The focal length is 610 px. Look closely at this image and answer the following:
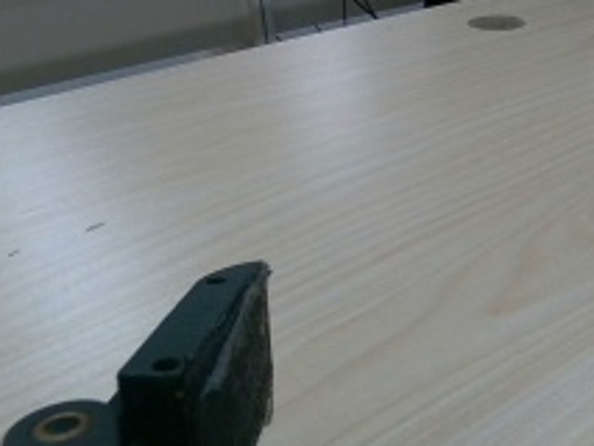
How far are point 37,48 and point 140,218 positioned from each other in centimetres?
119.0

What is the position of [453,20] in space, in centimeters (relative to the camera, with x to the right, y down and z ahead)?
(13.5, -17.3, 51.4)

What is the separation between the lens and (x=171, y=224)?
0.277 m

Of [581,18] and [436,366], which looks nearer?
[436,366]

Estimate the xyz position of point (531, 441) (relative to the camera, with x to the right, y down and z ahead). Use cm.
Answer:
(6.3, 5.9, 15.3)

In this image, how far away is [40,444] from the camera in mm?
67

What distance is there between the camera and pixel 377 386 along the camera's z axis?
0.179 m

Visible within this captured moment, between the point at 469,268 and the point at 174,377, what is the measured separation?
17.3cm

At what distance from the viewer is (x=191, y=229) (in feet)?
0.892

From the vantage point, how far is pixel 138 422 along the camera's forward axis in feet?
0.227

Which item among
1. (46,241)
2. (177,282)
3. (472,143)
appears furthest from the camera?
(472,143)

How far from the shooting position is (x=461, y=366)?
18.0 cm

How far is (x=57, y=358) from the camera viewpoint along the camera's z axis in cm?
21.2

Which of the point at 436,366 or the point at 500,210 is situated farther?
the point at 500,210

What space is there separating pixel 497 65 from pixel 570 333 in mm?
271

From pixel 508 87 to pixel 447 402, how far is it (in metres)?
0.263

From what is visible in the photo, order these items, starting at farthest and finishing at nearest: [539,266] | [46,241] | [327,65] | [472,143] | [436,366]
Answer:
[327,65] > [472,143] > [46,241] > [539,266] > [436,366]

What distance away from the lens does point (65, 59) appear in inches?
53.68

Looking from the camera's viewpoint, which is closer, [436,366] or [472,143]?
[436,366]

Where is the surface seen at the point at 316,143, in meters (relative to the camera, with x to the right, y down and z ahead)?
(0.012, -0.042, 0.331)

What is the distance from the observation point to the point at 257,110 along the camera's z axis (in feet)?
1.251

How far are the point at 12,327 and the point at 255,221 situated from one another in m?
0.099

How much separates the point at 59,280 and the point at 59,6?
3.978 ft
